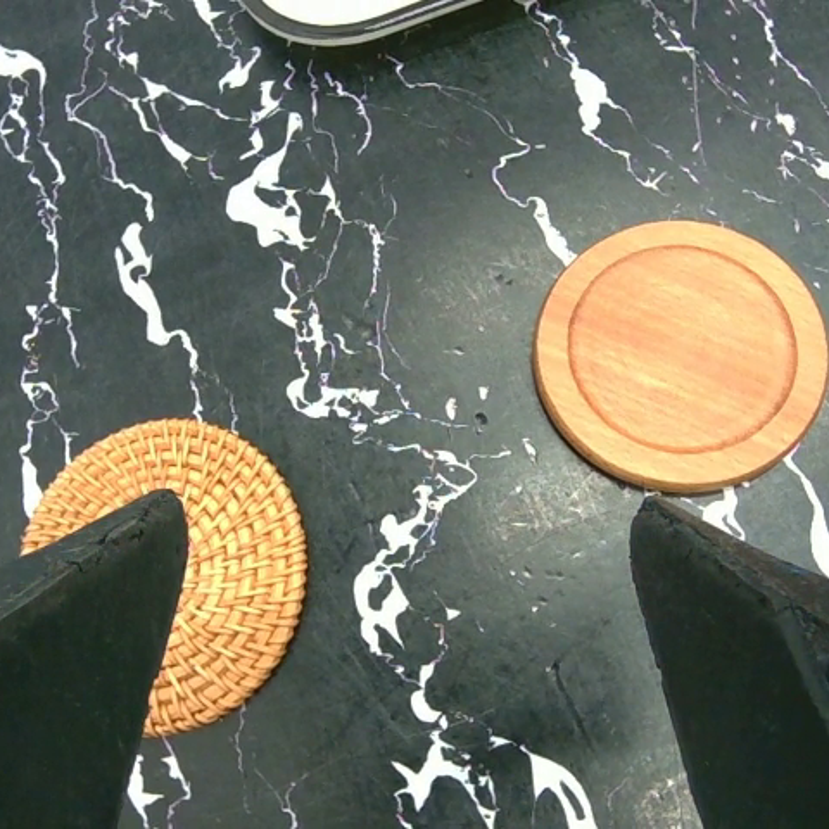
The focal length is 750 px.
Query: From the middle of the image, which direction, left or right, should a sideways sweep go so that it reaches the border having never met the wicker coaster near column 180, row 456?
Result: right
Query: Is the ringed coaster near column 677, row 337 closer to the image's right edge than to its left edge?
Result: yes
